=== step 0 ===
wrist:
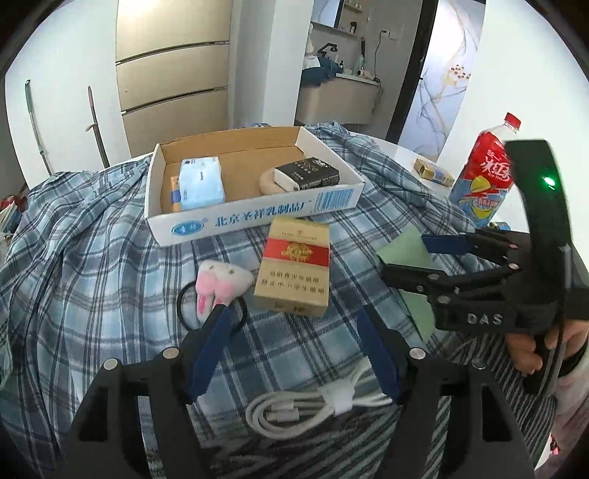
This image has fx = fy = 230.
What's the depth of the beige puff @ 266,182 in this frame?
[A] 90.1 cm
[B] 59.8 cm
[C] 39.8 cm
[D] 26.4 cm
D
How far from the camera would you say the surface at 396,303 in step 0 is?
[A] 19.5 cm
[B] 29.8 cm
A
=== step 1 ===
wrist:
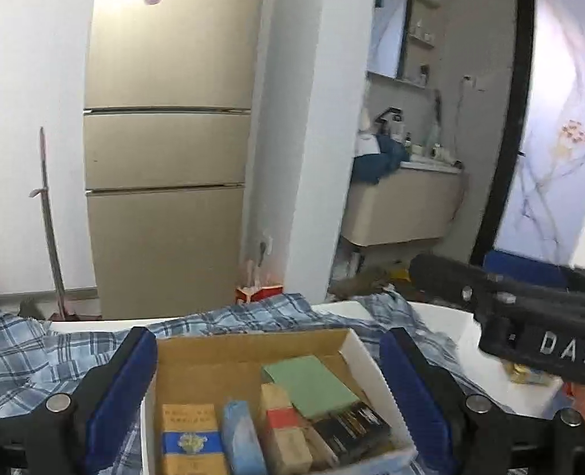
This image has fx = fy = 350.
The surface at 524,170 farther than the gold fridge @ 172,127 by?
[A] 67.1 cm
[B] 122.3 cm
A
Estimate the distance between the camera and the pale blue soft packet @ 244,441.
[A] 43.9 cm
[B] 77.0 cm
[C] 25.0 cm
C
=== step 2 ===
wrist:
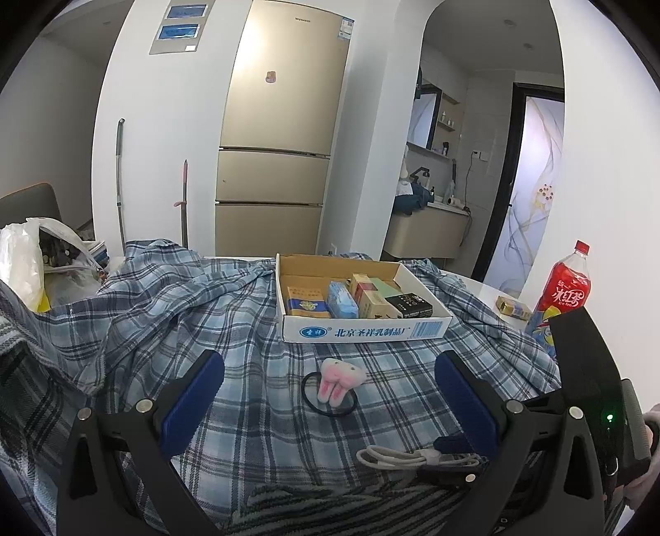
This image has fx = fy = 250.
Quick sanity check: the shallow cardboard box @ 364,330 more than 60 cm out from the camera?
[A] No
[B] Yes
A
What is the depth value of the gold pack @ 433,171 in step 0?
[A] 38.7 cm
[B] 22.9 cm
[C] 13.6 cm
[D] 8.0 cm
A
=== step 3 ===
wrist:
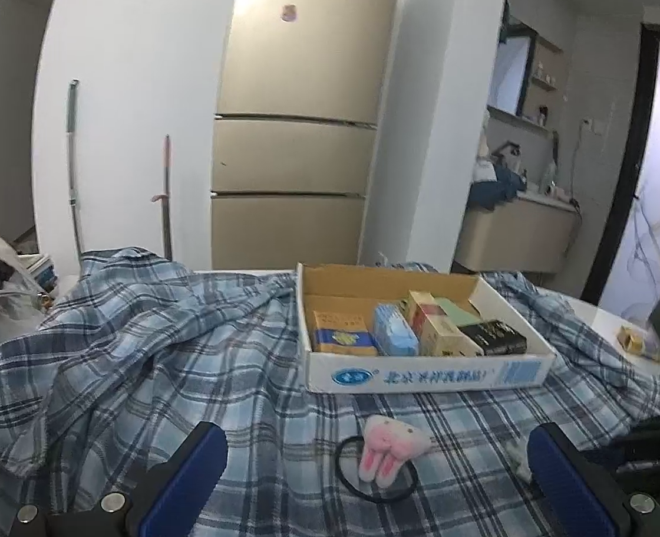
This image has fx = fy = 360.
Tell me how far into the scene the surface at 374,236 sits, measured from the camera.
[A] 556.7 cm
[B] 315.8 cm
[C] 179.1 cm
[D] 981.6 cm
C
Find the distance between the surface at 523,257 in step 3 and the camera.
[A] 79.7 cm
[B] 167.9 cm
B
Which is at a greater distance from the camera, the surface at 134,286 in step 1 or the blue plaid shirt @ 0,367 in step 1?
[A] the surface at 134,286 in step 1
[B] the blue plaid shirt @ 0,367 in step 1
A
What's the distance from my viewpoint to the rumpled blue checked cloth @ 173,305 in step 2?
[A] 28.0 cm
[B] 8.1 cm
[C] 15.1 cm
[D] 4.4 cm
A
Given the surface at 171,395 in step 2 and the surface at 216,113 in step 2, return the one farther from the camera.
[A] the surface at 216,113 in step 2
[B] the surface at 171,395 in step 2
A
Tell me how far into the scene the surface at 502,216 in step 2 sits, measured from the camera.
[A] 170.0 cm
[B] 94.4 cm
A
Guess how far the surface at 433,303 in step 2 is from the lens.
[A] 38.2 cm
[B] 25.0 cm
A
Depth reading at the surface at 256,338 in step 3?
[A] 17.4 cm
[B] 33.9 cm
B
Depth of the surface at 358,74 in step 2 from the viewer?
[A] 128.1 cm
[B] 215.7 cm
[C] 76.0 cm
A
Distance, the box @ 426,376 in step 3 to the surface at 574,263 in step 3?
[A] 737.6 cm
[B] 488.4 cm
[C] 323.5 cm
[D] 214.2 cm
D
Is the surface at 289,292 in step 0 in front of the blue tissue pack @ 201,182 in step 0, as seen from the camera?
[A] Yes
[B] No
A
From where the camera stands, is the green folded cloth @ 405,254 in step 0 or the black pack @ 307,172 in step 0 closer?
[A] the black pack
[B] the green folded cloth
B
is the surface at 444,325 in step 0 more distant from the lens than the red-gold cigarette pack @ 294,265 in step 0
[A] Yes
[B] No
B
